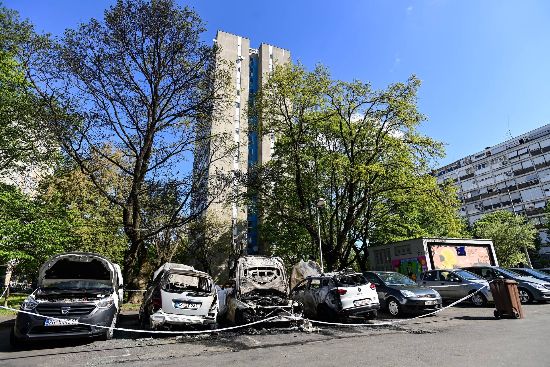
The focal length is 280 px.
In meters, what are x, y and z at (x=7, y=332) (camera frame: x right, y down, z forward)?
(-7.53, 4.20, 7.99)

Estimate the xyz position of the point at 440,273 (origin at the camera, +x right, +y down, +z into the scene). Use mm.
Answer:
(7807, 4244, 13359)

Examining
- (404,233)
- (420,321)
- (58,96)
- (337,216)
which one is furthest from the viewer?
(404,233)

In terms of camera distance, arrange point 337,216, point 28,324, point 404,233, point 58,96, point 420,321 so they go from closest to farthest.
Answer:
point 28,324 → point 420,321 → point 58,96 → point 337,216 → point 404,233

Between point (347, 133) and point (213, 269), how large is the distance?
1282 inches

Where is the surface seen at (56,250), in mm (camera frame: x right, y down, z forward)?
(-17451, 5344, 22656)

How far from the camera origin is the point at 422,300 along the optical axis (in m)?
9.95

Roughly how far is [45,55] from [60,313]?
14.0 metres

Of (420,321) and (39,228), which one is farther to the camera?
(39,228)

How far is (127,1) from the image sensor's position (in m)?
15.0

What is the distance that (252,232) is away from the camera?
49.2 metres

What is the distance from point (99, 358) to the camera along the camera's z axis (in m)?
5.45

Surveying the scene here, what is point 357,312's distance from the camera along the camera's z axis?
8.85 metres

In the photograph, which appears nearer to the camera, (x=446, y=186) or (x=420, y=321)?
(x=420, y=321)

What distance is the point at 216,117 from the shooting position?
1817 centimetres

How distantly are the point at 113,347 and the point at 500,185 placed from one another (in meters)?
70.8

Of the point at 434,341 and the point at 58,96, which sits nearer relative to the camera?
the point at 434,341

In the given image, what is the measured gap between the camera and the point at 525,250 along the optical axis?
3500 centimetres

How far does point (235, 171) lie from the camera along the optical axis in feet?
63.8

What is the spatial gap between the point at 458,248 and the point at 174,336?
742 inches

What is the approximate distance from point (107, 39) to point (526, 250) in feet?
154

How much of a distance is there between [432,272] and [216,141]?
14473 mm

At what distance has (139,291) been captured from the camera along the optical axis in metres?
16.2
